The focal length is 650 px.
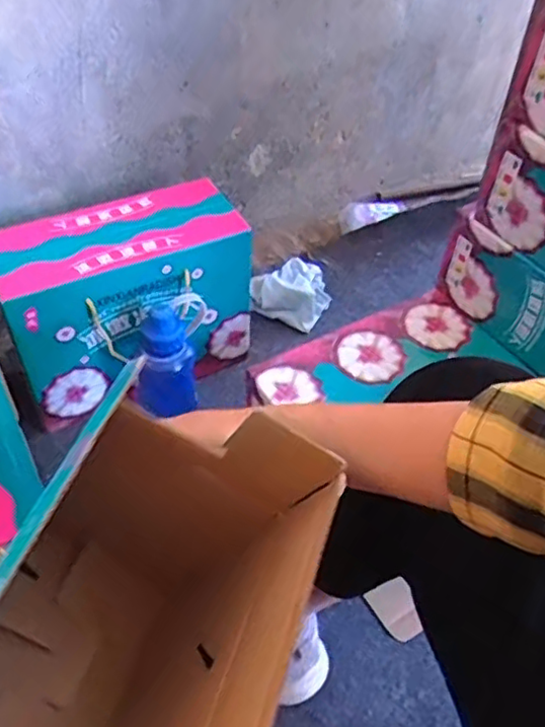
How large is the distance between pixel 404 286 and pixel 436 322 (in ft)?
1.009

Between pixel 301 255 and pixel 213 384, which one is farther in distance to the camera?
pixel 301 255

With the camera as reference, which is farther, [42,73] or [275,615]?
[42,73]

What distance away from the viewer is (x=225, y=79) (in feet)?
3.293

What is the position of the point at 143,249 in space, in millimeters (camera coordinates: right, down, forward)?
(-168, -148, 841)

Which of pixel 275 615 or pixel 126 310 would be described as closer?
pixel 275 615

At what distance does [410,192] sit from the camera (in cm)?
147.0

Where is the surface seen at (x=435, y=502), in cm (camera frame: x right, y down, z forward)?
(9.7, 8.3, 39.0)

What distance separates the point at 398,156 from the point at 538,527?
116.7 centimetres

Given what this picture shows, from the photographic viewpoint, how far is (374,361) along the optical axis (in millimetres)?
897

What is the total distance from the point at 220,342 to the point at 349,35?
0.563 meters

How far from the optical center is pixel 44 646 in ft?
1.849

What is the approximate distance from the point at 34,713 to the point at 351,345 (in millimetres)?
574

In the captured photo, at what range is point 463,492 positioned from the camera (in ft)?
1.190

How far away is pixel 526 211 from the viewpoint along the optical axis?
31.60 inches

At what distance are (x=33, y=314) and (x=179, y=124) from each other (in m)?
0.402

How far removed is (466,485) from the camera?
0.360m

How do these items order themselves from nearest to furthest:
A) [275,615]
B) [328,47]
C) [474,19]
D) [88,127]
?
[275,615], [88,127], [328,47], [474,19]

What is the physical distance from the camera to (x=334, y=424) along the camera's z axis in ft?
1.353

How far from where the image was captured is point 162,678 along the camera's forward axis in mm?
580

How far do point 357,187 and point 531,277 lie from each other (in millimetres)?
612

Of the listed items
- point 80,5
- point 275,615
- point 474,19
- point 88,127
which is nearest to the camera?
point 275,615

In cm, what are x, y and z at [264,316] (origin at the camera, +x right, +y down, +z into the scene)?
(-1.4, -8.4, 115.6)
